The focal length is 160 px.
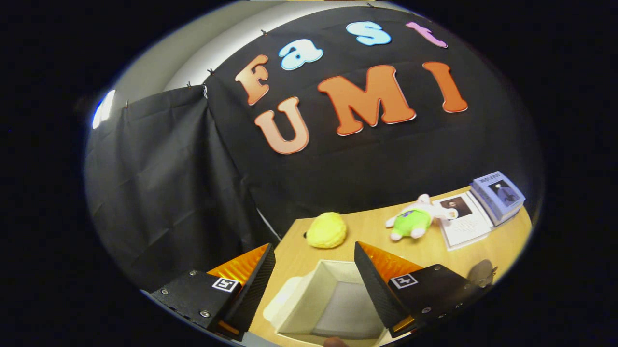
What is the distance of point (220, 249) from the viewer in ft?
2.257

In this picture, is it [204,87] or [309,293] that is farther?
[204,87]

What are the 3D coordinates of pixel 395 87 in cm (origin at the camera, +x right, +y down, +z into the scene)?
(34.3, -43.9, 48.4)

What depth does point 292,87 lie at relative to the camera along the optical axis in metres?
0.634

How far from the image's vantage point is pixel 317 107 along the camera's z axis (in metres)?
0.646

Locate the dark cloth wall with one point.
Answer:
(164, 193)

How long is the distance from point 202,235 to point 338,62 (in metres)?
1.177

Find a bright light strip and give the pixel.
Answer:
(102, 109)

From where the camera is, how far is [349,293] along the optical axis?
0.984 feet

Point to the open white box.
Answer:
(333, 299)

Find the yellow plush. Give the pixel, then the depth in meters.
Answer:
[327, 230], 0.515 meters

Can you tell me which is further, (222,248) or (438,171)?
(222,248)

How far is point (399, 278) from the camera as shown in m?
0.068

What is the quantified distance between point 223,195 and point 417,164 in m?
1.028

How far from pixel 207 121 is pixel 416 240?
130.9 centimetres

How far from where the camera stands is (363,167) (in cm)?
70.8

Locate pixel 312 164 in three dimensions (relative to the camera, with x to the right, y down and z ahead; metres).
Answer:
(-0.005, -0.091, 0.793)

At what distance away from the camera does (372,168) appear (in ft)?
2.272

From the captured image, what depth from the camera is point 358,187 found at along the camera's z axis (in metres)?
0.761

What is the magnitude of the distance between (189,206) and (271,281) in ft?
1.952

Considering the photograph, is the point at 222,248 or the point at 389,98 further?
the point at 222,248
